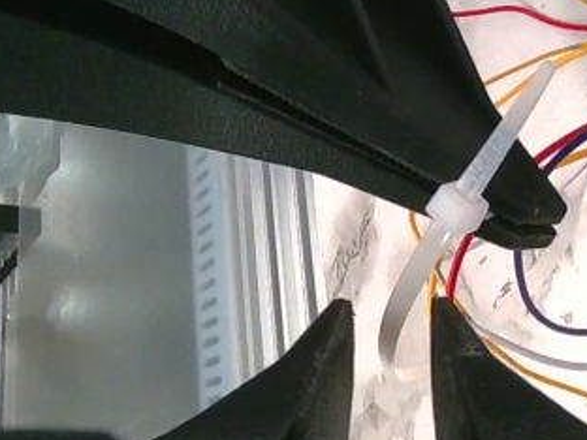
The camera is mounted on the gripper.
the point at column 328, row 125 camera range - 13.0 centimetres
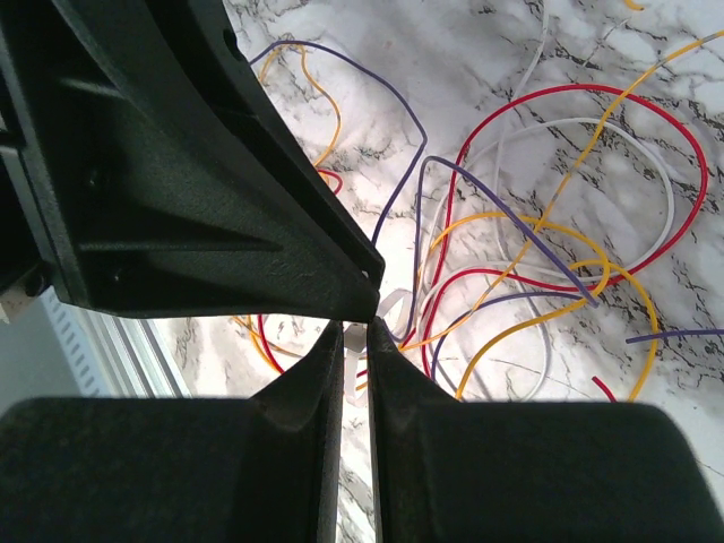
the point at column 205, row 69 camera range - 11.0 centimetres
